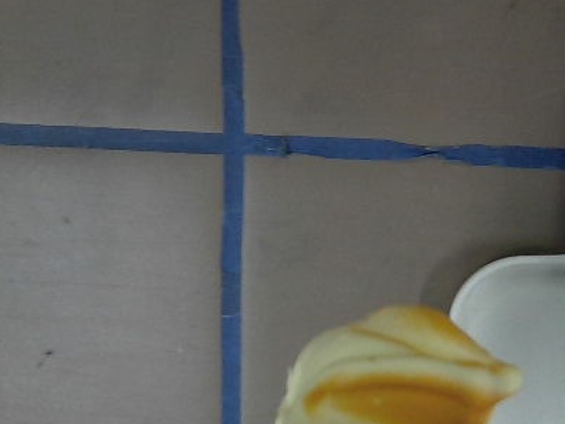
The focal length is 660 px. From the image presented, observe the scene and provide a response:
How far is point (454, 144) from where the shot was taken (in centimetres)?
30.3

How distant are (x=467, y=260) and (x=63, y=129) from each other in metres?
0.201

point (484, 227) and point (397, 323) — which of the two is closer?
point (397, 323)

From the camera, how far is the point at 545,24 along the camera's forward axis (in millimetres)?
290

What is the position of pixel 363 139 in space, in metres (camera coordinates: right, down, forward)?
(0.038, -0.034, 0.307)

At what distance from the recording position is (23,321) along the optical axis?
341 millimetres

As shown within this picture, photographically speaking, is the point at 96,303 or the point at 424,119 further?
the point at 96,303

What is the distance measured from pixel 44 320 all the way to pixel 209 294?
0.085 m

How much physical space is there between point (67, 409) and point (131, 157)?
136 mm

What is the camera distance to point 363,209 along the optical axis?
312mm

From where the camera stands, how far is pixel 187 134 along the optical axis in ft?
1.036

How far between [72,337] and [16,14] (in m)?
0.156

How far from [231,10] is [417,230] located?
132 mm

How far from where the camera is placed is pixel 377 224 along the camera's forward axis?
313 millimetres

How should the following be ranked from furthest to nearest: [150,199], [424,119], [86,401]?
[86,401]
[150,199]
[424,119]

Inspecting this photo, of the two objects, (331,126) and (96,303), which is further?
(96,303)

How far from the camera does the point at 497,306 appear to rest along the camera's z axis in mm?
310

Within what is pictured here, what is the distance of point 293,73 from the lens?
0.306 meters

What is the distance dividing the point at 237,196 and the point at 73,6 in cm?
11.3

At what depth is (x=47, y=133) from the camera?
0.323 meters

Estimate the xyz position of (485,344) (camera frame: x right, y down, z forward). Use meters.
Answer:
(0.099, 0.065, 0.314)

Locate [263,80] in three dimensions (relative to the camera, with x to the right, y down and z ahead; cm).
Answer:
(-0.9, -6.0, 30.8)

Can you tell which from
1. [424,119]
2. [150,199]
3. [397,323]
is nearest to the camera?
[397,323]
